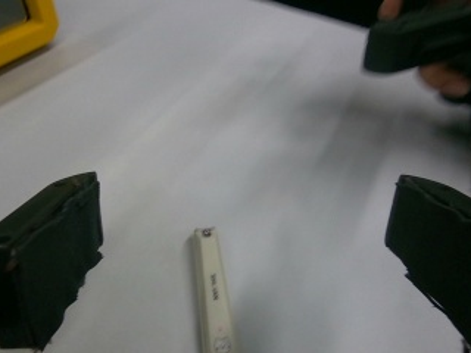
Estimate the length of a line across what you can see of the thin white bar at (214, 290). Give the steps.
Actual size ≈ 1.5 cm
Edges: (196, 292), (227, 289)
Size in pixels = √((227 − 196)² + (292 − 289)²) = 31 px
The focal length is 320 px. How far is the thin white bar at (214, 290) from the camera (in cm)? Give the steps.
Distance = focal length × actual size / size in pixels = 320 × 1.5 / 31 = 15.5 cm
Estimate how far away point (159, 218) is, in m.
0.18
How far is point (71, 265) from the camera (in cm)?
8.0
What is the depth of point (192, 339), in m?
0.14
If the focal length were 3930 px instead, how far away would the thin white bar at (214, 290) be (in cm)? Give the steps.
Distance = focal length × actual size / size in pixels = 3930 × 1.5 / 31 = 190.2 cm
